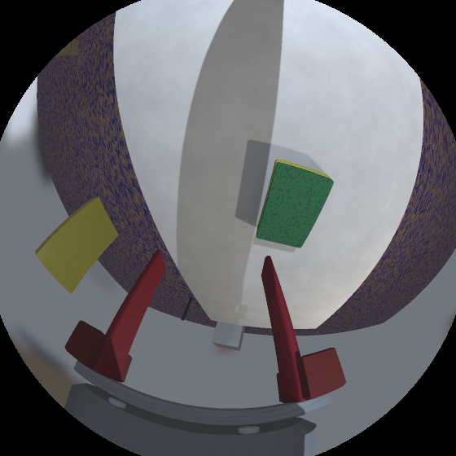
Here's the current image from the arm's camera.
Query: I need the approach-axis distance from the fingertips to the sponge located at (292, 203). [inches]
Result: Still 3.6 inches.
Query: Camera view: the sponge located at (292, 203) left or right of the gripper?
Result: It's right for the sponge located at (292, 203).
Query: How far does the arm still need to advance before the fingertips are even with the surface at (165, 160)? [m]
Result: The surface at (165, 160): 0.144 metres.
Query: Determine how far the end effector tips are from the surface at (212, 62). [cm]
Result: Around 22.5 centimetres to the surface at (212, 62).
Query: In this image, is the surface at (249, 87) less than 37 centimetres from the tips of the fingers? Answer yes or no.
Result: Yes
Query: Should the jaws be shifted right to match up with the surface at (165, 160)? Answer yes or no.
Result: No
